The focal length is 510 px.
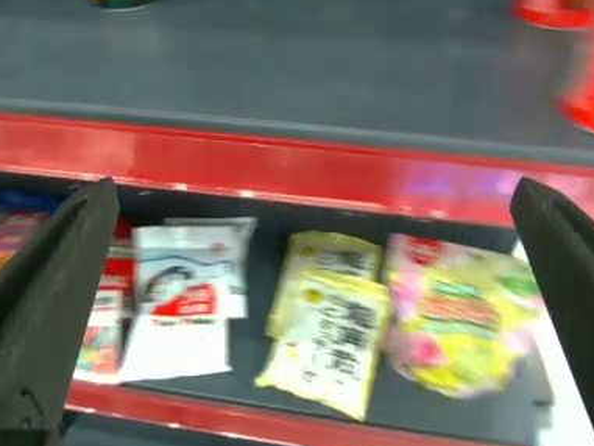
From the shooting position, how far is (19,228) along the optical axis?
77.8cm

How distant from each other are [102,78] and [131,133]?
0.070m

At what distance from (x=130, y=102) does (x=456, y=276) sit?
0.387 metres

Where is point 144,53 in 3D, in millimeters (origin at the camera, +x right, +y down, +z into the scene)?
(-119, -133, 396)

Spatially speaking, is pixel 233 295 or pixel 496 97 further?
pixel 233 295

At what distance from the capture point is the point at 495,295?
556 millimetres

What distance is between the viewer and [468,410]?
2.099 ft

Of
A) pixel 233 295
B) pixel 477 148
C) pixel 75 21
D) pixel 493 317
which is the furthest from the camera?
pixel 233 295

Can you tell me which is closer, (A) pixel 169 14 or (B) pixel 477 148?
(B) pixel 477 148

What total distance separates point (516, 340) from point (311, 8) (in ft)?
1.368

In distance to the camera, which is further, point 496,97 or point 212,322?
point 212,322

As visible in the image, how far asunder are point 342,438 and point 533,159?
449 mm

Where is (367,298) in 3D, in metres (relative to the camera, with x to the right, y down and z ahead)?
(0.097, 0.104, 0.718)

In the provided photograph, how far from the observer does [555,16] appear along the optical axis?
42.0 centimetres

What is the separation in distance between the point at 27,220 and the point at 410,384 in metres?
0.615

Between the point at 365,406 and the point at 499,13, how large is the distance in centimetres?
45.3

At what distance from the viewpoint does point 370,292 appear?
723 millimetres

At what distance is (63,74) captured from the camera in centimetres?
37.3

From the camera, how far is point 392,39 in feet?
1.366

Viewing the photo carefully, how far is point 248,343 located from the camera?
687 mm

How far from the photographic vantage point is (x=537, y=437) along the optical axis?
62.1 cm

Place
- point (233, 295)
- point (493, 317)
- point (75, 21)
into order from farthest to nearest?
1. point (233, 295)
2. point (493, 317)
3. point (75, 21)

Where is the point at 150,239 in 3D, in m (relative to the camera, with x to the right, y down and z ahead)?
(-0.209, 0.023, 0.731)
